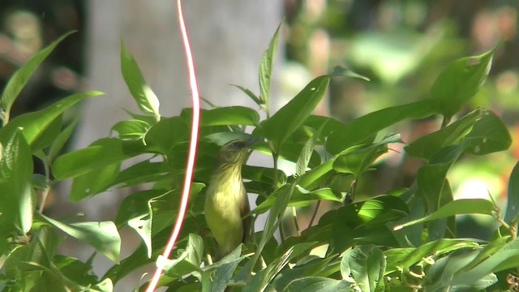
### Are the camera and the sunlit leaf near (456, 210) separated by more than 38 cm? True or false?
True.

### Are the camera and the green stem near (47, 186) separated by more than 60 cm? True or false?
True.

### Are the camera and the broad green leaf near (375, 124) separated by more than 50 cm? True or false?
True.

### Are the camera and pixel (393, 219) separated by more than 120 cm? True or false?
False.

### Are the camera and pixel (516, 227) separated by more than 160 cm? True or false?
False.

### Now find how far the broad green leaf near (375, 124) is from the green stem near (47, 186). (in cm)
24.1 cm.

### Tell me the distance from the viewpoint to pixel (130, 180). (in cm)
96.0 cm.

